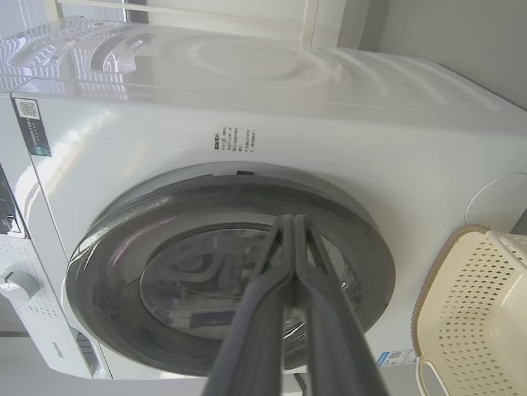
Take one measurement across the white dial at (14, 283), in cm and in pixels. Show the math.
Real size ≈ 5.2 cm
Opposite edges: (4, 273), (29, 298)
Apparent size = √((29 − 4)² + (298 − 273)²) = 35 px
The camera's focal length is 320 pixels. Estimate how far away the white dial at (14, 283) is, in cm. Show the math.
Depth = focal length × real size ÷ apparent size = 320 × 5.2 ÷ 35 = 47.5 cm
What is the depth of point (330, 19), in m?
1.21
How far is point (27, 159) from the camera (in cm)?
36.0
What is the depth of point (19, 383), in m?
1.58
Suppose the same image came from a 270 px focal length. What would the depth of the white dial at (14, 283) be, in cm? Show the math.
Depth = focal length × real size ÷ apparent size = 270 × 5.2 ÷ 35 = 40.1 cm
